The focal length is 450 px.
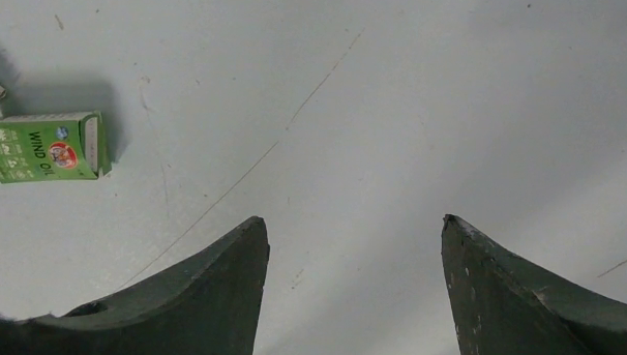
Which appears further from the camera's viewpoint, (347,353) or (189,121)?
(347,353)

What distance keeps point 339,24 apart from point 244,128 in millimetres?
75

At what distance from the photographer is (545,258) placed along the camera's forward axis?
256 mm

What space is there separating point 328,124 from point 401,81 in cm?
4.5

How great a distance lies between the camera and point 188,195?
26.7 cm

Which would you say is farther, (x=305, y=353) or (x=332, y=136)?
(x=305, y=353)

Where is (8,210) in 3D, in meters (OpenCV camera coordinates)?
(-0.184, 0.020, 0.286)

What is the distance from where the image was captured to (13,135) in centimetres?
24.2

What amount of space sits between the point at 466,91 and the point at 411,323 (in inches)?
6.15

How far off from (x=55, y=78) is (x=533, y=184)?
264mm

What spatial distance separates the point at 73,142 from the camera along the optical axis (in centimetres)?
23.8

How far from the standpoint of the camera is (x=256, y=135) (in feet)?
0.806

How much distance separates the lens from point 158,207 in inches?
10.73

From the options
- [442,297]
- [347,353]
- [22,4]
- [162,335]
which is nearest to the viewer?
[162,335]

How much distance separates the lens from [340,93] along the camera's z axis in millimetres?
230

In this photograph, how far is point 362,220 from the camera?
26.1 centimetres

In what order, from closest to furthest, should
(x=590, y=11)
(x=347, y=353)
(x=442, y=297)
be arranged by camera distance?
1. (x=590, y=11)
2. (x=442, y=297)
3. (x=347, y=353)

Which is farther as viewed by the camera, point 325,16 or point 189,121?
point 189,121

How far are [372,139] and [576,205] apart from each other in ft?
0.404

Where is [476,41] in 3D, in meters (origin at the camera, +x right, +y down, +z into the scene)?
(0.080, -0.066, 0.210)

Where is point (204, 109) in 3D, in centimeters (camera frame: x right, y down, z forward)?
(-5.7, -3.6, 24.3)

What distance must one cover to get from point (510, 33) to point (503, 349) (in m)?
0.171

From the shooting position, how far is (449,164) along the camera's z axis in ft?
0.784
